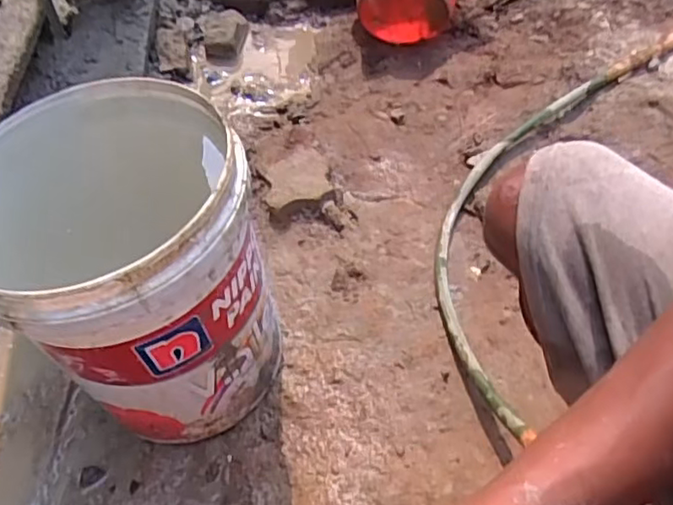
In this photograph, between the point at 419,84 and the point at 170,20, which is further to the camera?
the point at 170,20

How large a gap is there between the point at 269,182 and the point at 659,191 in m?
0.659

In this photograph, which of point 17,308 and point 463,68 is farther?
point 463,68

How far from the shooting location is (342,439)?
2.534 ft

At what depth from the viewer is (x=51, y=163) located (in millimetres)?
670

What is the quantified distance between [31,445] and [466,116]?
2.854ft

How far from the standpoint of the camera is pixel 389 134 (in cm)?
111.2

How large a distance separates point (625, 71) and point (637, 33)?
15.0cm

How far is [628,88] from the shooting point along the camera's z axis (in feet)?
3.645

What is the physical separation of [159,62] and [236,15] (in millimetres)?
228

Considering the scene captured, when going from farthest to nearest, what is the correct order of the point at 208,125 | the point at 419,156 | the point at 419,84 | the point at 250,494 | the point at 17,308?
the point at 419,84
the point at 419,156
the point at 250,494
the point at 208,125
the point at 17,308

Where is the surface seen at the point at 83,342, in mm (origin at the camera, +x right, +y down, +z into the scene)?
(-238, 85, 569)

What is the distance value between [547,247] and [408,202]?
0.558 m

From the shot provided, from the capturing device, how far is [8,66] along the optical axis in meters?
1.063

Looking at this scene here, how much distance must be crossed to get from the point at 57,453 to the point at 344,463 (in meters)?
0.383

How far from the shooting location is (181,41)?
1297 mm

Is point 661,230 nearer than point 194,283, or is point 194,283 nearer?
point 661,230

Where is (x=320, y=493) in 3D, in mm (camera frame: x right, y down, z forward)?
(-19, 284, 733)

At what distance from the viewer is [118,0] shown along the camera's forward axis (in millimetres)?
1326

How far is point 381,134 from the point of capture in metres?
1.113

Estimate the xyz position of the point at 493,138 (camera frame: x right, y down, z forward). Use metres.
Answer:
(0.260, -0.189, 1.053)

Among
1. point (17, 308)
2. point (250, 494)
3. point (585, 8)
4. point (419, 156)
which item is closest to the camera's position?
point (17, 308)

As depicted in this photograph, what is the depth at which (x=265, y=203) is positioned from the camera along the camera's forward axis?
3.331ft
